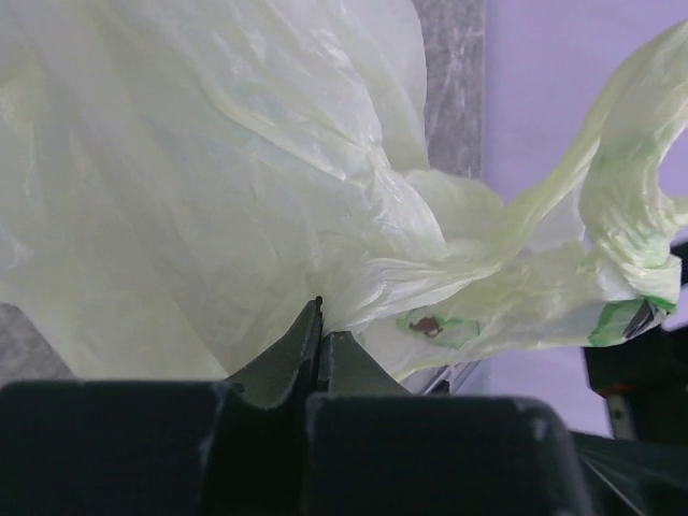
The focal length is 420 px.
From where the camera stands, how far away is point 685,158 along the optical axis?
1.733 ft

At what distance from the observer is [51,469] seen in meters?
0.030

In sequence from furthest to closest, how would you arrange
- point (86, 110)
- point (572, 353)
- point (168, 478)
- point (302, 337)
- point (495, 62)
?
point (572, 353) > point (495, 62) > point (86, 110) > point (302, 337) > point (168, 478)

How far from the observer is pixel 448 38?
1.654ft

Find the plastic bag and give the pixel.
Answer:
[215, 161]

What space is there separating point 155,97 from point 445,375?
1.985 feet

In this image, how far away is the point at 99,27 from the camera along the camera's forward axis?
9.24 inches

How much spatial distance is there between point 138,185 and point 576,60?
58.0 cm

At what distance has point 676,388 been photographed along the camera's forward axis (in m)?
0.221

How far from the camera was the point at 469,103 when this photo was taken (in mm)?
577

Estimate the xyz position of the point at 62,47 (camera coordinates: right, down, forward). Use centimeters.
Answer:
(-15.2, -11.6, 22.7)

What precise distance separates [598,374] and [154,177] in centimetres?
30.1

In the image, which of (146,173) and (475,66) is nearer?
(146,173)

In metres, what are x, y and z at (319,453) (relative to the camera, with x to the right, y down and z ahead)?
(-0.002, 0.014, 0.031)

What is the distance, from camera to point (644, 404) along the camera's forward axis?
9.22 inches

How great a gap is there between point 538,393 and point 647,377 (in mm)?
665

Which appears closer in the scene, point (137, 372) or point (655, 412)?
point (655, 412)

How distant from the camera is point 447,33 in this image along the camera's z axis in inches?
19.77
